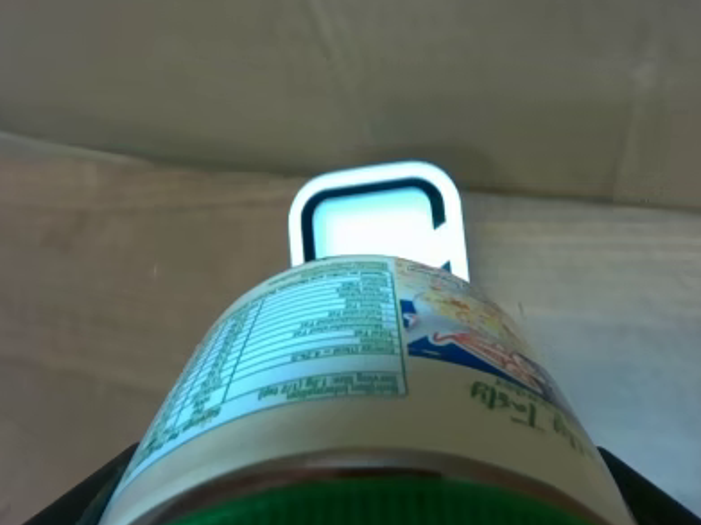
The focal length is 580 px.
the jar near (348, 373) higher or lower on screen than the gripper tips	higher
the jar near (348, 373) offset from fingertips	left 0 cm, up 3 cm and back 1 cm
